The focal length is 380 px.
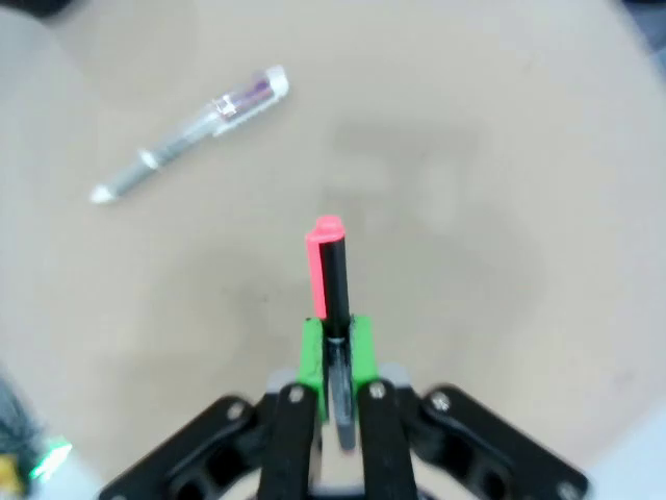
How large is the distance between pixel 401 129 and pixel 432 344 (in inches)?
5.15

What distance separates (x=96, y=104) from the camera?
197mm

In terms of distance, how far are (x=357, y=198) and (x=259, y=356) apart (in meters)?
0.119

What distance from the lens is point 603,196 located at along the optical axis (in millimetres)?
196

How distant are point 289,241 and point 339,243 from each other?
0.306ft

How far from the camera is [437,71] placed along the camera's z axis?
18.4 cm

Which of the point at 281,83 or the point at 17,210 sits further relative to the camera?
the point at 17,210

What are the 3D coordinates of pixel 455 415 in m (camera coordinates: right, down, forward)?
(0.032, 0.041, 0.090)

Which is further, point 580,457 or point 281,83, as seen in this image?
point 580,457

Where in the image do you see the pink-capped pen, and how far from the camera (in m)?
[330,266], 0.128 m

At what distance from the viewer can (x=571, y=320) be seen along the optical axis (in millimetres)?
220

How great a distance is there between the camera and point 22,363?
0.258 m

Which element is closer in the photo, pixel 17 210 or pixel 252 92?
pixel 252 92

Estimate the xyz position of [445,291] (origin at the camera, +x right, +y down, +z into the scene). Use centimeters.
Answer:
(6.7, 2.0, 21.9)

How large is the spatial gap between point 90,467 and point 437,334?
359 millimetres

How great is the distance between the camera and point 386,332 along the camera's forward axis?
0.228 metres

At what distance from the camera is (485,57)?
17.9cm

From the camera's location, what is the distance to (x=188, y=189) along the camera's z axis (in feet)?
0.688
